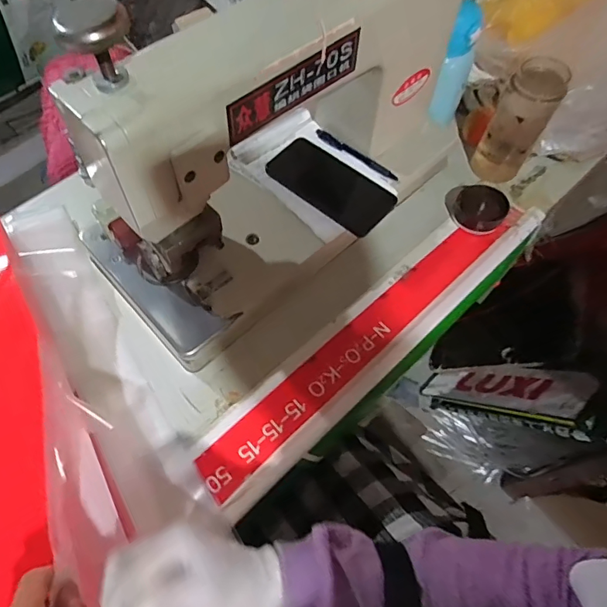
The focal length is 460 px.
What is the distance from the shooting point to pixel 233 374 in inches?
20.64

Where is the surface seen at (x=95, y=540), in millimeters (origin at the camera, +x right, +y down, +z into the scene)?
(-177, 201, 374)

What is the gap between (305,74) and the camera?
1.365 feet

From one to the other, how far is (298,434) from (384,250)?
0.281 meters

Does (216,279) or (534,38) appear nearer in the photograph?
(216,279)

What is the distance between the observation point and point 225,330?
20.06 inches

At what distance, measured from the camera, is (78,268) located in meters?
0.563

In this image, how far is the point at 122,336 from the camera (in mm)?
541

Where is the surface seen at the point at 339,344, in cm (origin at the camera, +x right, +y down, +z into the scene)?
(3.8, 4.8, 54.5)

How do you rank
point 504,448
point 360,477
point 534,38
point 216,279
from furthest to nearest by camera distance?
point 504,448, point 534,38, point 360,477, point 216,279

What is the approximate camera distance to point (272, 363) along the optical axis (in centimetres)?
53.6

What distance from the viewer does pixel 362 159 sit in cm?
61.8

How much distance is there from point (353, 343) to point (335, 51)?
307 millimetres

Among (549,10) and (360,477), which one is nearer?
(360,477)

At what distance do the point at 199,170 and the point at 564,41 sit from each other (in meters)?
0.673

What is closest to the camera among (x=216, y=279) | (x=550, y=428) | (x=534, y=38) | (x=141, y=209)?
(x=141, y=209)

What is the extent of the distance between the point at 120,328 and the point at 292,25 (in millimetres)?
380

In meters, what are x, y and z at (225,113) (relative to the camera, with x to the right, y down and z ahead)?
(-0.066, -0.158, 0.372)

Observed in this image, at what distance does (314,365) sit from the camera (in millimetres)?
531

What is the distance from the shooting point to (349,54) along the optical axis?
438mm

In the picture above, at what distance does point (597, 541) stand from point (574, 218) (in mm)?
657

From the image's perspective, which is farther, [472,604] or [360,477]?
[360,477]

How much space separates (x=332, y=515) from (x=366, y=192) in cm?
40.5
